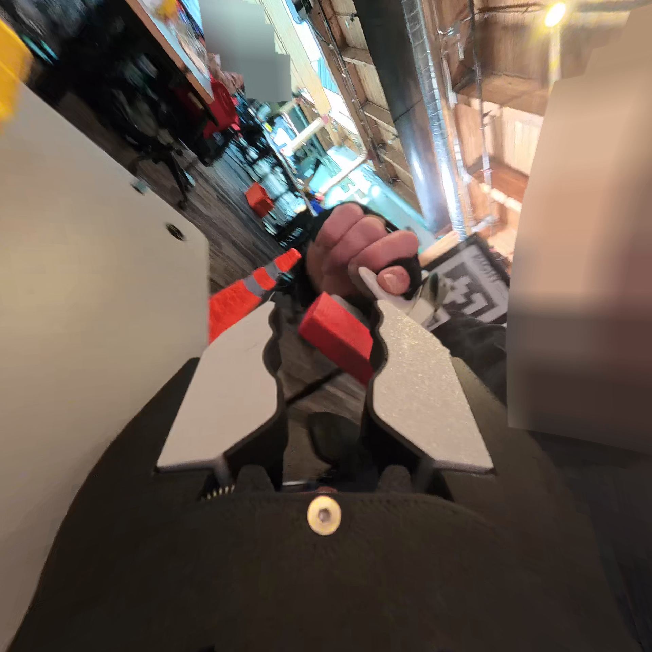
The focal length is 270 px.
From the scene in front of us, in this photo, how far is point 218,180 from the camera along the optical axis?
353.1cm

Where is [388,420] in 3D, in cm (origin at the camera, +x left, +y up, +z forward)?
(-1.6, -2.4, 7.0)

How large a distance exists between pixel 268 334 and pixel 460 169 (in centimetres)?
505.1

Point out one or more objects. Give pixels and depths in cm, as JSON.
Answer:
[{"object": "block", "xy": [335, 335], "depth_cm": 13.8}]

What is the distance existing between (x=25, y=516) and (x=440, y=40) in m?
4.81

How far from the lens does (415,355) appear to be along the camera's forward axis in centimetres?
9.1

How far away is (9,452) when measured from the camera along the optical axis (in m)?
0.16

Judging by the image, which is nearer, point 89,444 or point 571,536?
point 571,536

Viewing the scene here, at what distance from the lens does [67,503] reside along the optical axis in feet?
0.55

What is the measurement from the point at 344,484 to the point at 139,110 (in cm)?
347.8

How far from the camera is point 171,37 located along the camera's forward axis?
1.25 meters

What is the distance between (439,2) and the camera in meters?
2.97

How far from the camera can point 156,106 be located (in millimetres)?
2389

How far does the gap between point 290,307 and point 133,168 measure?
1.68 meters

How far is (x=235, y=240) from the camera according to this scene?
277.9 cm

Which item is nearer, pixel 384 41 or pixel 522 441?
pixel 522 441

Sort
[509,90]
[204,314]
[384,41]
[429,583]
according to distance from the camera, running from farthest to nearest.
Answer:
[384,41], [509,90], [204,314], [429,583]

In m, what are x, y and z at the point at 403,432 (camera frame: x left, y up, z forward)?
(-0.019, -0.026, 0.067)
